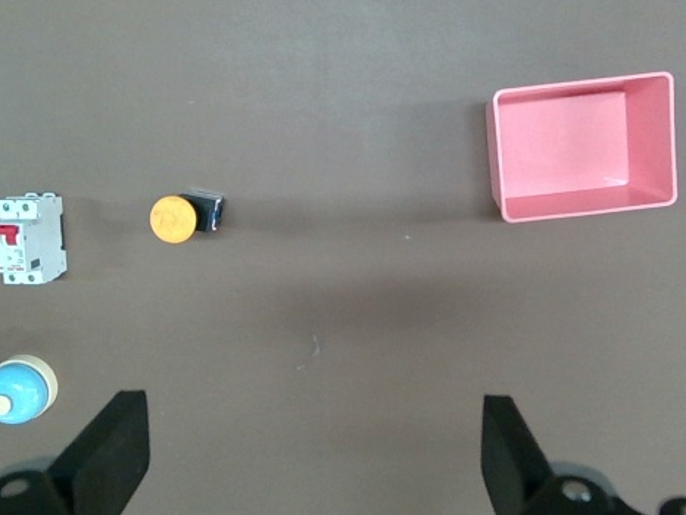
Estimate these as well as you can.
Question: Does the yellow cap at [172, 218] have a width above 0.02 m?
A: Yes
B: No
Answer: A

Question: On the image's horizontal axis, does the pink box at [585, 147] fall left or right of the yellow cap at [172, 218]?
A: left
B: right
Answer: B

